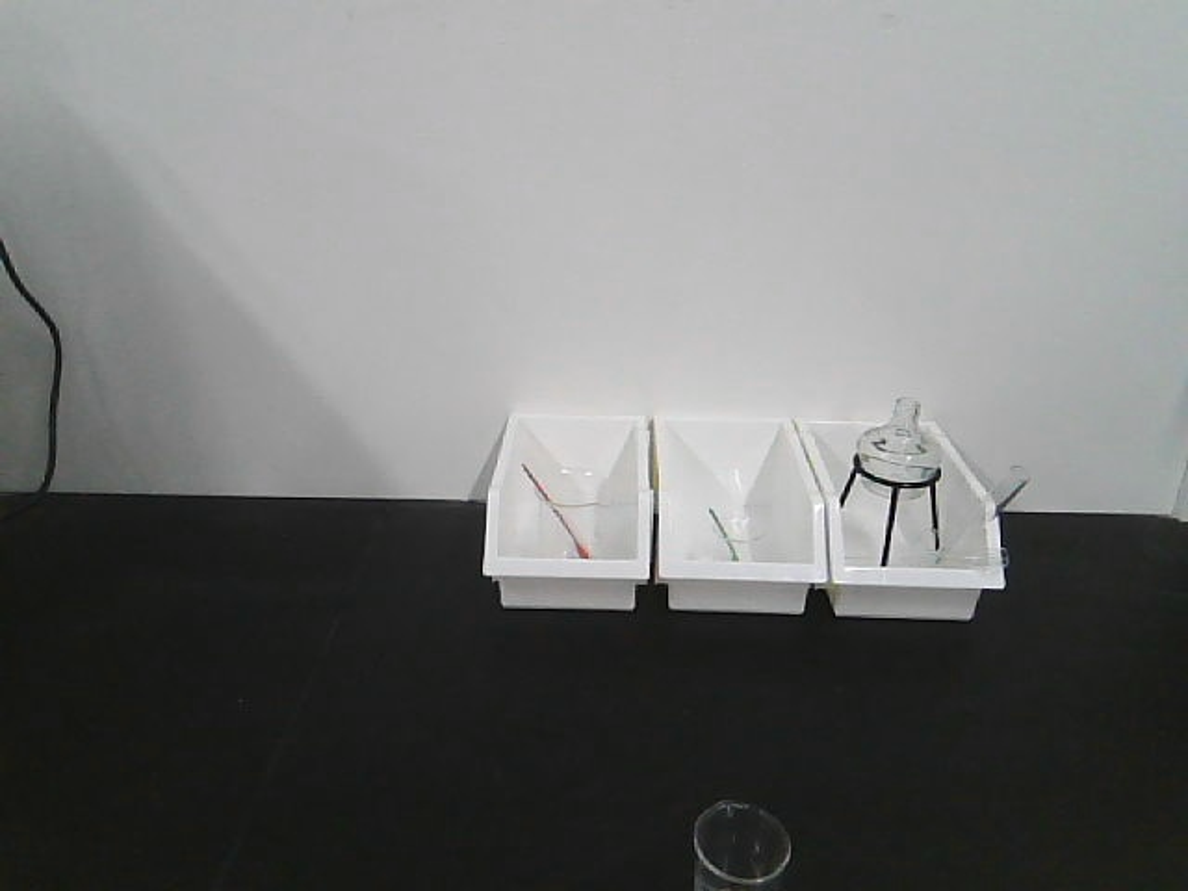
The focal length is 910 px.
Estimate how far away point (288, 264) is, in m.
0.971
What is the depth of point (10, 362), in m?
1.025
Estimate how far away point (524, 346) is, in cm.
99.8
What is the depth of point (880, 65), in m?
0.875
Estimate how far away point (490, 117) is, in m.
0.903
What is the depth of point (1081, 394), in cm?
99.9
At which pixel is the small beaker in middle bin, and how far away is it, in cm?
(730, 533), 97.9 cm
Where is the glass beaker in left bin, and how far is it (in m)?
(570, 496), 1.041 m
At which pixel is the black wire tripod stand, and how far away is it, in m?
(932, 483), 0.945 m
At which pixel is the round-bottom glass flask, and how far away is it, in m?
(897, 457), 0.901 m
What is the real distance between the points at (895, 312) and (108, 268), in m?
0.844
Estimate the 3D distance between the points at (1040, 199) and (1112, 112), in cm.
9.7
